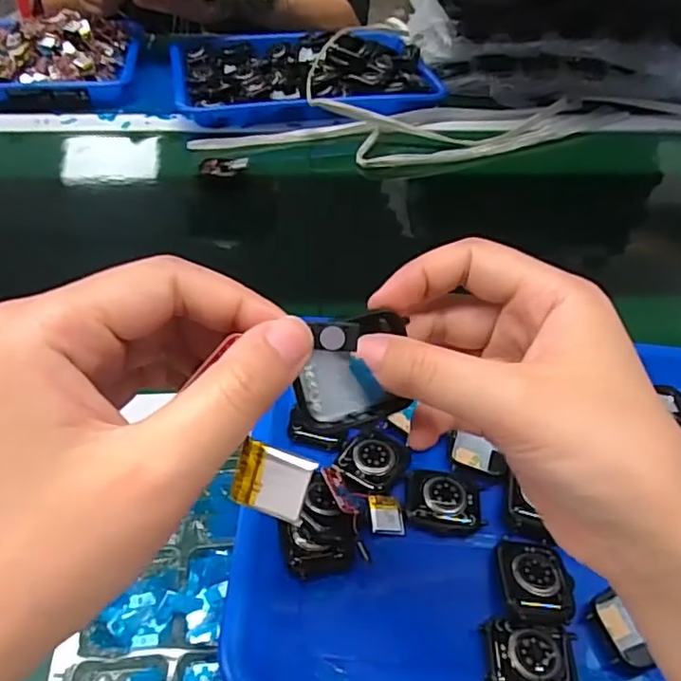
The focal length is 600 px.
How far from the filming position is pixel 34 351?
0.13 m

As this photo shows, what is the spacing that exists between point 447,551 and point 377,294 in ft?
0.60

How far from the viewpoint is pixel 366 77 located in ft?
2.40

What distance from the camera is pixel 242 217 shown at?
3.753 ft

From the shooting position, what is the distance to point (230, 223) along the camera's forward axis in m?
1.14

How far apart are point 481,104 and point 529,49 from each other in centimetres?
8.5

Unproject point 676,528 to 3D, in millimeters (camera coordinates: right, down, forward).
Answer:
(94, 53, 167)

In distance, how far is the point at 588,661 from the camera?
287 millimetres

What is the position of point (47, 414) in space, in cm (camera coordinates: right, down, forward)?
(-6.5, 1.6, 13.2)

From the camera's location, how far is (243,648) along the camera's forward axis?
261mm

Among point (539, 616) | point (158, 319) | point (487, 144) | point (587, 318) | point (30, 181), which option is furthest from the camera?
point (30, 181)

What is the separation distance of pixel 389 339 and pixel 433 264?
0.107 feet

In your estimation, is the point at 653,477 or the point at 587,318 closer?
the point at 653,477

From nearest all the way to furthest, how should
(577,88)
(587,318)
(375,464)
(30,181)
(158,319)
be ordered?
1. (158,319)
2. (587,318)
3. (375,464)
4. (577,88)
5. (30,181)

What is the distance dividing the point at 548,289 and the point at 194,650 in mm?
243

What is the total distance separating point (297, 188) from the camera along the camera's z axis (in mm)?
1139

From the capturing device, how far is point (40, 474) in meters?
0.13

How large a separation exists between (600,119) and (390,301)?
0.66 metres

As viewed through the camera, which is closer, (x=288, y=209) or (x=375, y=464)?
(x=375, y=464)

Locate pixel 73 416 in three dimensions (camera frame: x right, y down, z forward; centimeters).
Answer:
(-6.0, 1.7, 13.5)

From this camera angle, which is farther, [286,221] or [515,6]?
[286,221]

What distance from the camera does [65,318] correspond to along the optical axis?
0.452 feet
